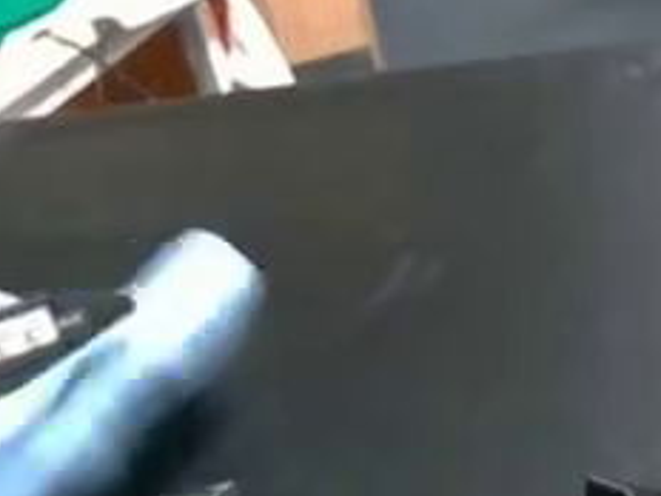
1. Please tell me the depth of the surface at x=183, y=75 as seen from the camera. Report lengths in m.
Approx. 1.441 m
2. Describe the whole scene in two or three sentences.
A plain dark grey surface fills most of the view, with a blurry pale blue, rounded object reaching in from the lower left beside a black item with a white patch. Along the top edge there are white, brown, tan, red and green shapes in the background.
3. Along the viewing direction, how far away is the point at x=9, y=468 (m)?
Approx. 0.305 m
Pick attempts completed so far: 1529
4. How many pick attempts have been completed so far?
1529 pick attempts
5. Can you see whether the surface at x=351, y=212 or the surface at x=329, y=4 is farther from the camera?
The surface at x=329, y=4
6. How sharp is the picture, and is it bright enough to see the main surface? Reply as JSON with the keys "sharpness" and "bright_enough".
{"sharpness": "blurry", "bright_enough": true}
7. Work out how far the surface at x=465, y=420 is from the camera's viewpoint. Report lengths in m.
Approx. 0.364 m
